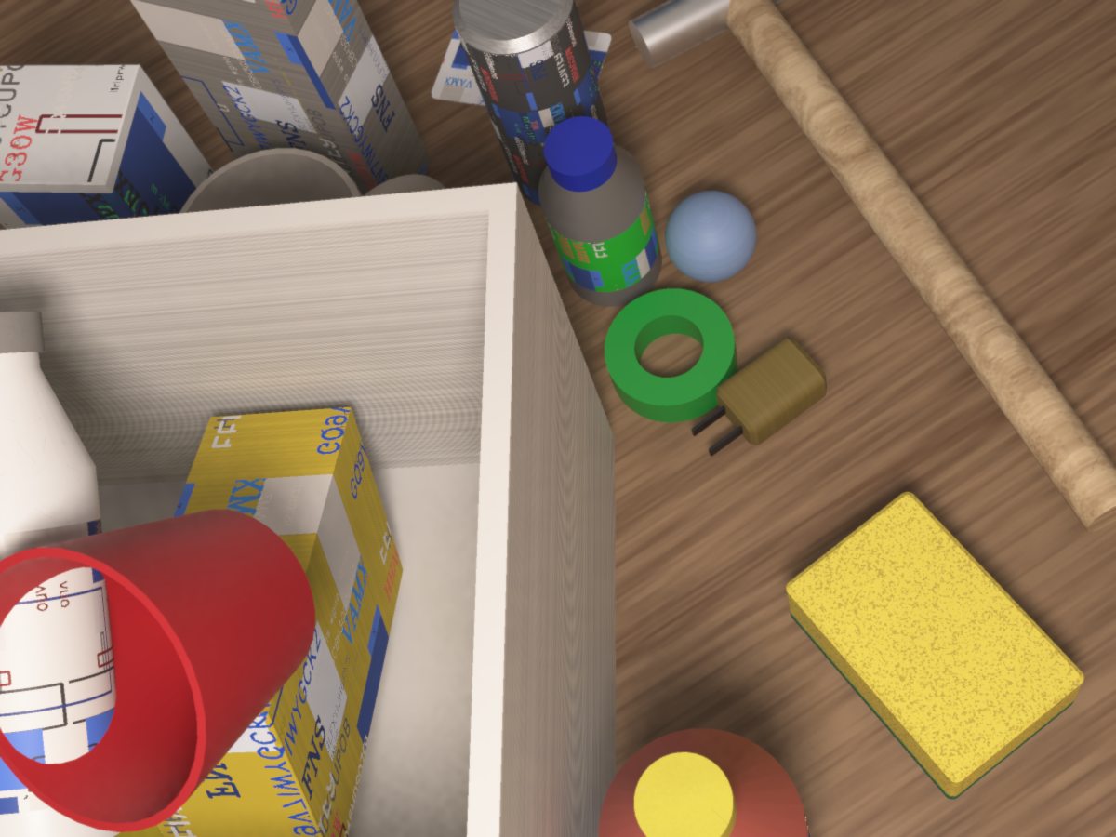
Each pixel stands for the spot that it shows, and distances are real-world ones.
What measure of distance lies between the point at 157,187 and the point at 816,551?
34.3 centimetres

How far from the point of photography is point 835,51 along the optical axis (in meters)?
0.784

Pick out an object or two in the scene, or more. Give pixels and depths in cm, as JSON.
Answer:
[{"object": "sponge", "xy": [933, 644], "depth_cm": 61.6}, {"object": "can", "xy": [528, 74], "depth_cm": 67.2}]

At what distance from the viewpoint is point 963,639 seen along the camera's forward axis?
0.615m

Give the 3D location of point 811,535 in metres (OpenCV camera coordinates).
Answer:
(0.111, 0.051, 0.684)

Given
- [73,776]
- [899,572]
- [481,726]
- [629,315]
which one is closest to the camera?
[481,726]

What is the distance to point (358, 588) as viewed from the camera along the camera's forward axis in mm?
639

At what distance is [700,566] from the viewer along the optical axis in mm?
687

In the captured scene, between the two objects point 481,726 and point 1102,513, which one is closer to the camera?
point 481,726

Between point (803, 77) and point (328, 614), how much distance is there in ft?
1.154

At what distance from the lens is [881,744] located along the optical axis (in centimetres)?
64.2

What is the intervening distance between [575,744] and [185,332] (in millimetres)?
219

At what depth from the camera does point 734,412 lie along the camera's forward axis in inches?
27.22

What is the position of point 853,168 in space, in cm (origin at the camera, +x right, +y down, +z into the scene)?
(13.8, -11.7, 72.8)

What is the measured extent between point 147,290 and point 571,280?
232 mm

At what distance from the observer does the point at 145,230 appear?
0.543m

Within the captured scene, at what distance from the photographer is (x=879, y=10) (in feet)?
2.590
